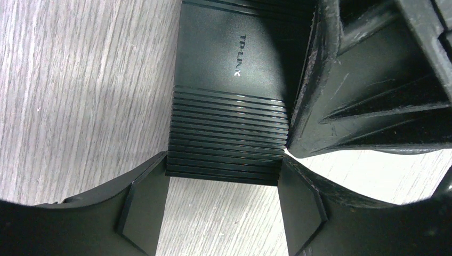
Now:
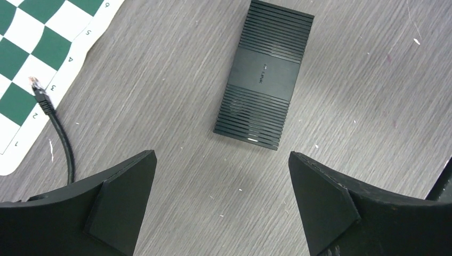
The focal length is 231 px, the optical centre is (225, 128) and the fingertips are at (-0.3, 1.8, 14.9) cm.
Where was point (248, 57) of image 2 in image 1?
[207, 26]
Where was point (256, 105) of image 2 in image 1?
[234, 118]
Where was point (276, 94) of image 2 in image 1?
[269, 92]
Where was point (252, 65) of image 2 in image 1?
[219, 42]
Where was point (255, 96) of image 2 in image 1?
[231, 102]
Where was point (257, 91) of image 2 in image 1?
[232, 92]
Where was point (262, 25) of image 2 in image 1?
out of view
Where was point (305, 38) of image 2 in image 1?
out of view
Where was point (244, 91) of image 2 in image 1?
[210, 95]
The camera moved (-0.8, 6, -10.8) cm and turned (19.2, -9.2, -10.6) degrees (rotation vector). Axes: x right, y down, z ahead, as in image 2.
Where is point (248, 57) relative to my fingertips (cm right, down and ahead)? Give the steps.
In image 1: (207, 26)
Lens distortion: small
Corrected for the turn = (207, 26) rotated by (-19.2, 9.2, 10.6) degrees = (255, 111)
Parallax in y = 111 - 57 = 54 px
Pixels from centre = 111 - 128 = -17 px
Depth = (focal length · move down - pixels from centre · move ahead) / parallax = (231 · 6 - (-17) · (-10.8)) / 54 = (1386 - 183.6) / 54 = 1202.4 / 54 = 22.3 cm
Right of the camera = (x - centre x) · depth / focal length = (248 - 225) · 22.3 / 231 = 2.2 cm
Down from the camera = (y - centre y) · depth / focal length = (57 - 128) · 22.3 / 231 = -6.9 cm
From the fingertips = (right, down, depth) - fingertips = (2.2, -6.9, 22.3) - (-0.3, 1.8, 14.9) = (2.5, -8.7, 7.4) cm
Would closing now pinch that exact spot? no
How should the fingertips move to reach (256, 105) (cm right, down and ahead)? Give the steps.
In image 1: (234, 118)
Lens distortion: small
Corrected for the turn = (234, 118) rotated by (-19.2, 9.2, 10.6) degrees = (267, 203)
Parallax in y = 203 - 105 = 98 px
Pixels from centre = 203 - 128 = 75 px
Depth = (focal length · move down - pixels from centre · move ahead) / parallax = (231 · 6 - 75 · (-10.8)) / 98 = (1386 - (-810)) / 98 = 2196 / 98 = 22.4 cm
Right of the camera = (x - centre x) · depth / focal length = (256 - 225) · 22.4 / 231 = 3.0 cm
Down from the camera = (y - centre y) · depth / focal length = (105 - 128) · 22.4 / 231 = -2.2 cm
From the fingertips = (right, down, depth) - fingertips = (3.0, -2.2, 22.4) - (-0.3, 1.8, 14.9) = (3.3, -4.0, 7.5) cm
Would closing now pinch that exact spot? no
